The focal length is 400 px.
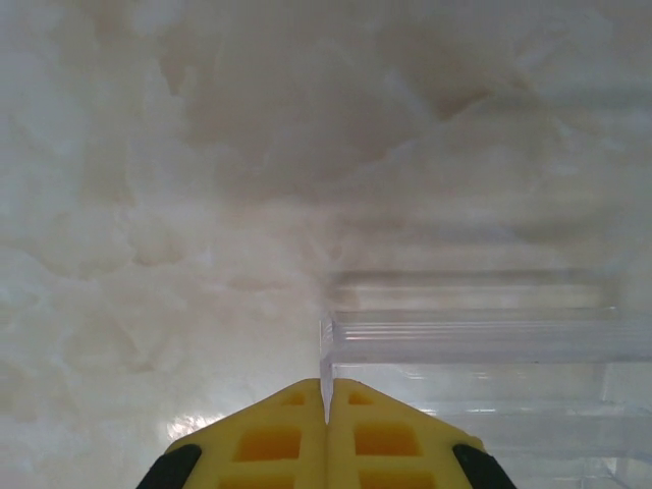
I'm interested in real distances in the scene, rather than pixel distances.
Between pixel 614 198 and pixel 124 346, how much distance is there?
0.637 ft

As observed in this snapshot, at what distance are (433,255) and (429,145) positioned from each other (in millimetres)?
40

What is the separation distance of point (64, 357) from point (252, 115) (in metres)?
0.122

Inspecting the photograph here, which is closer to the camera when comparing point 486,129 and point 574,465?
point 486,129

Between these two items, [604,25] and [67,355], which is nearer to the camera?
[604,25]

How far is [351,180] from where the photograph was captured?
145mm

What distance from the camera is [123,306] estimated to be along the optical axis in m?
0.155

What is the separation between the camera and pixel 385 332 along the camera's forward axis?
0.155m

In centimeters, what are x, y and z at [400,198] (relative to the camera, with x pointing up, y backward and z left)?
(1.8, -14.5, -2.7)

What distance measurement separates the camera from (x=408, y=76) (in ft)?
0.451

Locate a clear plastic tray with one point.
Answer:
[479, 336]

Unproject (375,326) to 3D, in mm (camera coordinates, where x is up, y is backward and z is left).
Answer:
(-30, -155, -19)

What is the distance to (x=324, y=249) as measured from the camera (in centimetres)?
15.0

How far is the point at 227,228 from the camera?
0.489 ft

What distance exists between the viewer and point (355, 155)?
0.469 ft

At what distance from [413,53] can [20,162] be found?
147 mm

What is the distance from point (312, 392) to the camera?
0.269 feet
